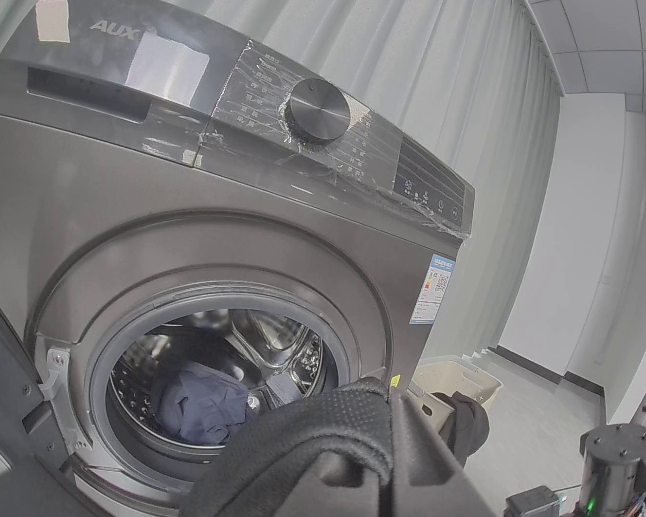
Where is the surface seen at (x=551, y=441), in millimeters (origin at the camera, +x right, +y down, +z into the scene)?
(1105, 972, 764)

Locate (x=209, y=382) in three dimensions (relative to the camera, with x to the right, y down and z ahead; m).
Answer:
(-0.207, 0.216, 0.415)

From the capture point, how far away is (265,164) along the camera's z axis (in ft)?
0.68

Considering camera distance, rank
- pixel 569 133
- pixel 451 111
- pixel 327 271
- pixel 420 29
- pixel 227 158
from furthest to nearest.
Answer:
pixel 569 133
pixel 451 111
pixel 420 29
pixel 327 271
pixel 227 158

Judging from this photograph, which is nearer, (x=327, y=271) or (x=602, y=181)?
(x=327, y=271)

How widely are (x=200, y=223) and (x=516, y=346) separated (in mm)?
2594

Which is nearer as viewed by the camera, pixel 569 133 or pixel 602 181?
pixel 602 181

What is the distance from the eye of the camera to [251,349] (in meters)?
0.57

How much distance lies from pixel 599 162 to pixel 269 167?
2837mm

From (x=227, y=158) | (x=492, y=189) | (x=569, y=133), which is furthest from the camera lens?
(x=569, y=133)

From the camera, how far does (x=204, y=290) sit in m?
0.22

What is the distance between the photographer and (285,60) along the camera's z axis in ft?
0.63

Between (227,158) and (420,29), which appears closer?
(227,158)

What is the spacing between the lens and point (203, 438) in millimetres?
358

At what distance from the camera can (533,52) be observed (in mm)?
1206

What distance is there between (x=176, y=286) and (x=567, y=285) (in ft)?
8.37

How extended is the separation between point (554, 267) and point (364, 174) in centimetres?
240.1

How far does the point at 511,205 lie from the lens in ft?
4.68

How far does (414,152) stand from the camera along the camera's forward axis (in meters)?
0.28

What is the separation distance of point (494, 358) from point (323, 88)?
2.52 metres

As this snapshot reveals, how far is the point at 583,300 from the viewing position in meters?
1.38

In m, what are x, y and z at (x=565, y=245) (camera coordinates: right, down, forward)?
(2.080, -0.112, 1.554)

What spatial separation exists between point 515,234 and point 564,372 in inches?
52.93
